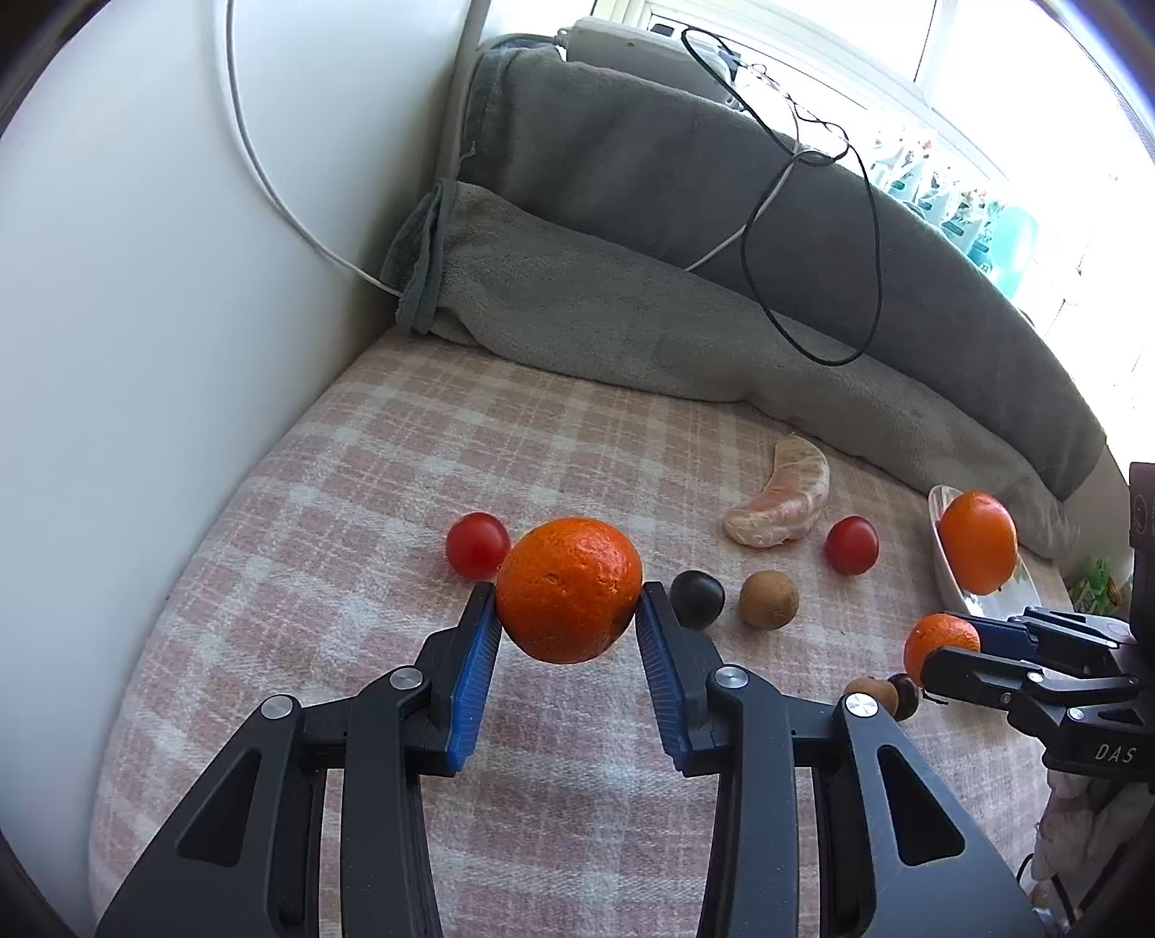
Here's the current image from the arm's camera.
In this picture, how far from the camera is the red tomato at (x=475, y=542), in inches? About 6.3in.
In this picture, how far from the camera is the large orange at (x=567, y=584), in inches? About 4.0in.
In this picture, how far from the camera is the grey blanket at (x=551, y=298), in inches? About 10.4in.
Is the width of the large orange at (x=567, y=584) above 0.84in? Yep.
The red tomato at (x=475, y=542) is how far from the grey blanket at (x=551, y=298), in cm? About 17.6cm.
